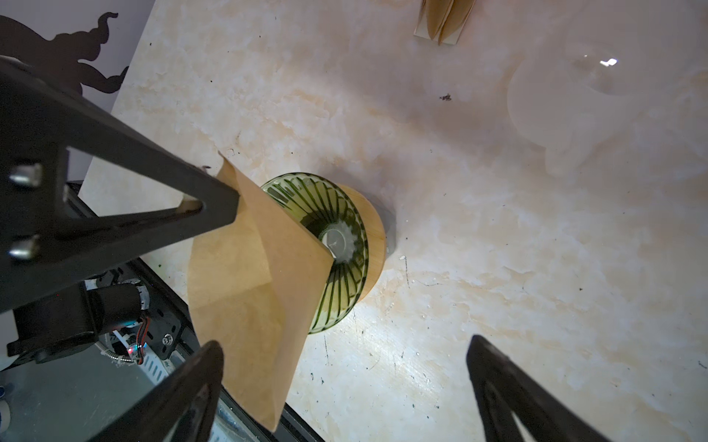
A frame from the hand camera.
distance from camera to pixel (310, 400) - 32 centimeters
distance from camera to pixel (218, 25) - 39 centimeters
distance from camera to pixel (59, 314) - 28 centimeters
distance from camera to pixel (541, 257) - 25 centimeters
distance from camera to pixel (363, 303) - 30 centimeters
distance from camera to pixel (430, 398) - 27 centimeters
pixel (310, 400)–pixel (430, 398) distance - 15 centimeters
